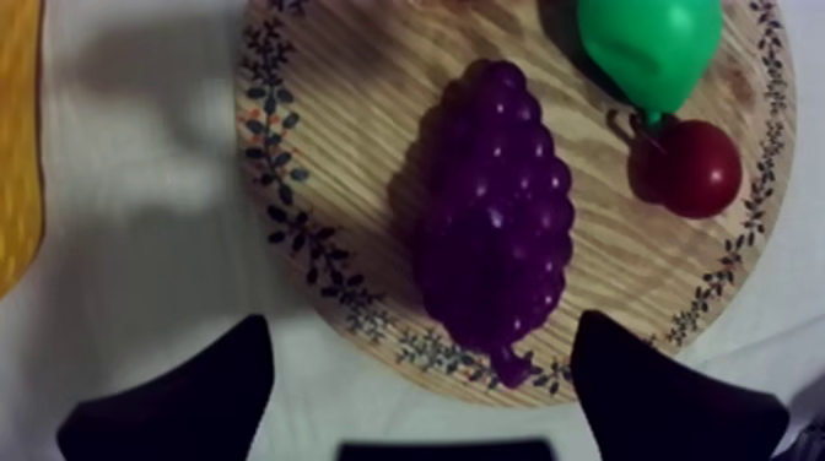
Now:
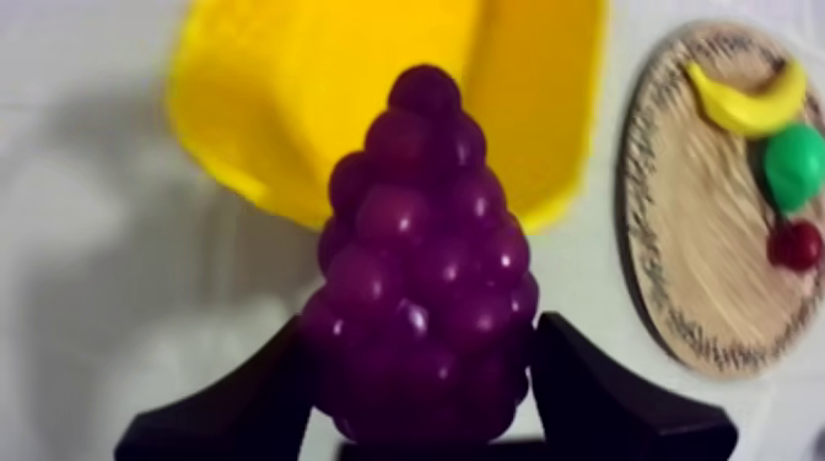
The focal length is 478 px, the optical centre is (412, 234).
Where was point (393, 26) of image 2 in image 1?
out of view
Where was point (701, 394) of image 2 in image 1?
[538, 420]
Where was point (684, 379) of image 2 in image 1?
[493, 410]
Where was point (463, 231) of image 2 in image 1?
moved
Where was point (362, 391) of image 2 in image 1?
moved
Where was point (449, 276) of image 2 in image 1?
moved
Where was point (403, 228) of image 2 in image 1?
moved
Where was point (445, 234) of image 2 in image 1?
moved
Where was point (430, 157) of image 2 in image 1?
moved
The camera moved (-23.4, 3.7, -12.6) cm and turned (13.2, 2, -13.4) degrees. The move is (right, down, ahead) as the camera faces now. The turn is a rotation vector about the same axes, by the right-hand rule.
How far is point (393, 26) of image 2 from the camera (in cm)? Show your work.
Match in image 1: out of view, so can't triangulate
Depth by eye ≈ 30.3 cm
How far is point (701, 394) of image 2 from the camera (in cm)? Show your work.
Match in image 1: (538, 420)
Lens distortion: too large to triangulate
Depth by eye ≈ 36.1 cm
